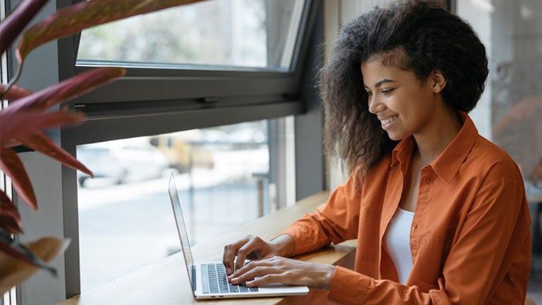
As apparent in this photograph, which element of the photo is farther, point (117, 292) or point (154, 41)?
point (154, 41)

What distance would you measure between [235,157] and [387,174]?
1604 millimetres

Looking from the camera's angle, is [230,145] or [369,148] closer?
[369,148]

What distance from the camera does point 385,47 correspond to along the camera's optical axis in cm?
174

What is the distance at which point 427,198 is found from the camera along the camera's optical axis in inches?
67.9

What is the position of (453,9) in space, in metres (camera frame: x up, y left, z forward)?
(0.77, -0.98, 3.39)

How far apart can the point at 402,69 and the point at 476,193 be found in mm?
390

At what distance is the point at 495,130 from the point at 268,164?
148 centimetres

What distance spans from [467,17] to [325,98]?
1962 mm

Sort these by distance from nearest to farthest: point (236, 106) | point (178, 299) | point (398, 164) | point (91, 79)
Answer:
point (91, 79), point (178, 299), point (398, 164), point (236, 106)

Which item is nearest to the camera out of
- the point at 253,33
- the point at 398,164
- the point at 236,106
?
the point at 398,164

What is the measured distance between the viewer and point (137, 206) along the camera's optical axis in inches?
150

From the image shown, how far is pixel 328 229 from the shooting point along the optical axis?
2070 millimetres

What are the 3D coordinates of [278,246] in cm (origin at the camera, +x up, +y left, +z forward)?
(-28, -2, 186)

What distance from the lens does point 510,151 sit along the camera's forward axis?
377cm

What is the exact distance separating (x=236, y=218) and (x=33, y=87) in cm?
221

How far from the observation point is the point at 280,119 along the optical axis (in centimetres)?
313

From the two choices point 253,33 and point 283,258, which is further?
point 253,33

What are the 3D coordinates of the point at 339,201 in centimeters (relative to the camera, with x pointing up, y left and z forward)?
(-16, -23, 208)

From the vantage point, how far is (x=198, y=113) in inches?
87.3

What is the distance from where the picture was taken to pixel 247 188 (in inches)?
133

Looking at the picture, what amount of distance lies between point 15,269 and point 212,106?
1.61 m

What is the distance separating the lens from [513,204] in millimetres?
1562
